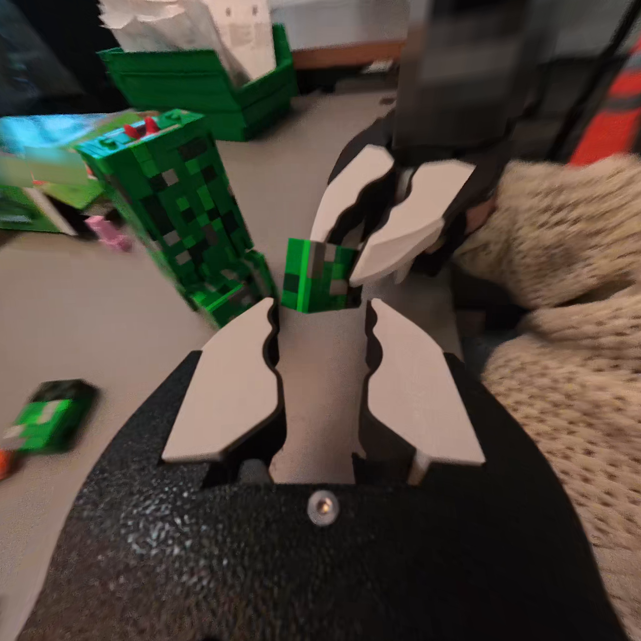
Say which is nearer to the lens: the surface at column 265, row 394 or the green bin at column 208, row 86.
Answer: surface at column 265, row 394
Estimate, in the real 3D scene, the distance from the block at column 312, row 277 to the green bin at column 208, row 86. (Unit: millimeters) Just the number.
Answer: 532
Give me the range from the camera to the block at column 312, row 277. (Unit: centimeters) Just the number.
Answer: 11.8
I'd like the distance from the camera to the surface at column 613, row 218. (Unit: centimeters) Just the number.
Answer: 19.4
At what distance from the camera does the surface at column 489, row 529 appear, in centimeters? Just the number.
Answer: 4.7
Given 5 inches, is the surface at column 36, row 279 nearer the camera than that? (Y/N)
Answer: N
